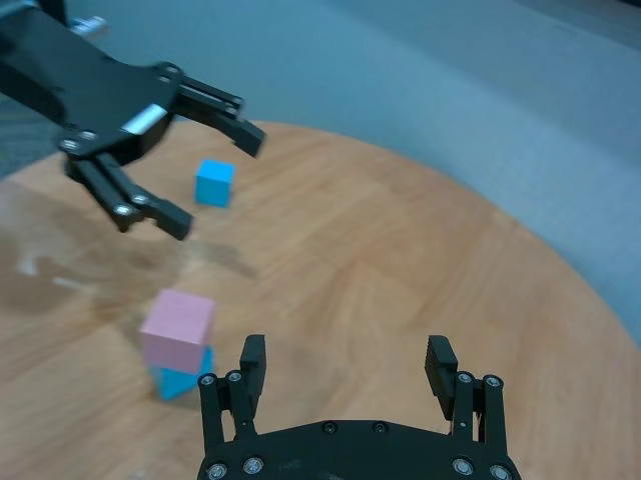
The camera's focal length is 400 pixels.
the lone blue block at (214, 183) depth (cm)	36
Euclidean distance the pink block at (178, 328) to the point at (16, 84) (cm)	16
relative depth the point at (640, 125) wrt the pink block at (178, 328) (cm)	18
3D distance between the point at (94, 256) and the lone blue block at (214, 183) (cm)	12
the point at (203, 263) depth estimate (cm)	32
range to the point at (282, 241) (cm)	36
the point at (630, 195) camera depth (cm)	41
depth reading for the point at (16, 84) (cm)	21
